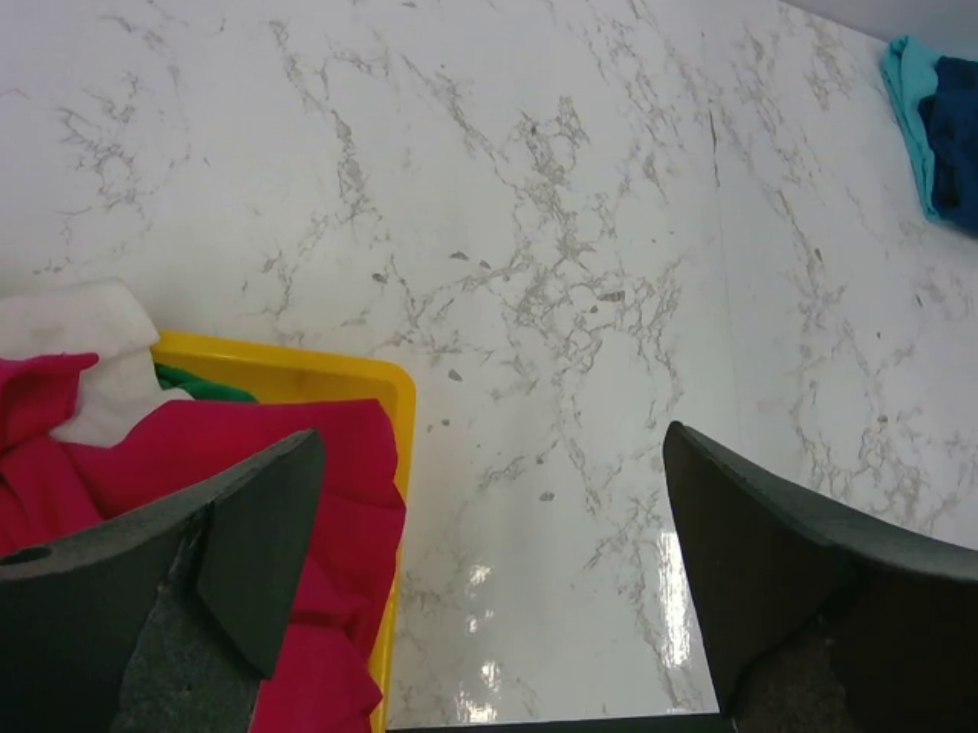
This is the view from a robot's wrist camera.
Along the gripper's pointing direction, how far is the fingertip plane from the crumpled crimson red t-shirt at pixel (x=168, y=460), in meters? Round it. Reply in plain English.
0.04 meters more.
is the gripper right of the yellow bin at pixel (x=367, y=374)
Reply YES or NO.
YES
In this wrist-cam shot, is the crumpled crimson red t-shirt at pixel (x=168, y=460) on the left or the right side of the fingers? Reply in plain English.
Easy: left.
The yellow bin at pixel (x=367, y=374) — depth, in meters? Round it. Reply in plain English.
Approximately 0.33 meters.
